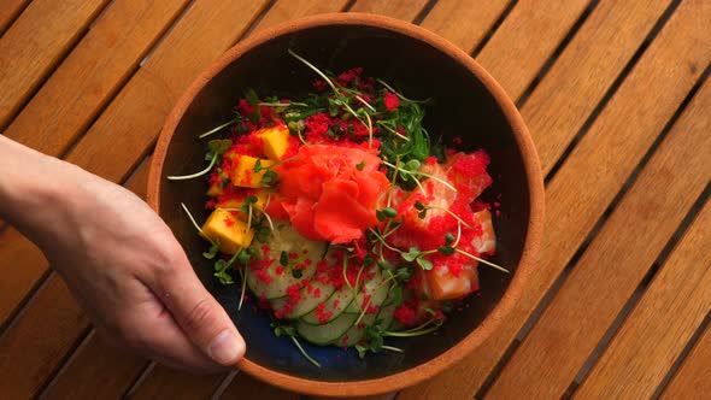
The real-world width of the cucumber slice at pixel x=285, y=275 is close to 3.7 cm.
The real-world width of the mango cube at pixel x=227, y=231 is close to 2.4 cm.
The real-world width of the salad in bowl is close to 16.6 cm.
